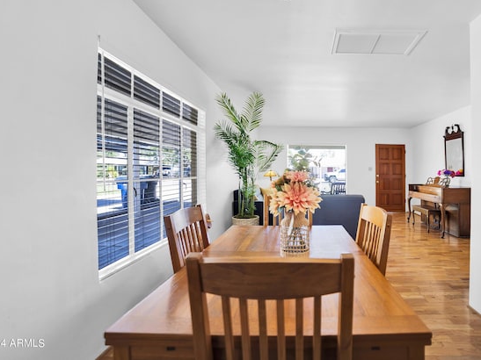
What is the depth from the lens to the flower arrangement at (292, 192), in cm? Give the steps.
Opposite edges: (269, 194), (320, 194)
Physical size parallel to the image plane ≈ 23.0 cm
Size in pixels = 320 - 269 = 51 px
Focal length ≈ 280 px
Depth = focal length * physical size / size in pixels = 280 * 23.0 / 51 = 126.3 cm
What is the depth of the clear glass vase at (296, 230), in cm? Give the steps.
Opposite edges: (294, 212), (294, 253)
Physical size parallel to the image plane ≈ 19.3 cm
Size in pixels = 253 - 212 = 41 px
Depth = focal length * physical size / size in pixels = 280 * 19.3 / 41 = 131.8 cm
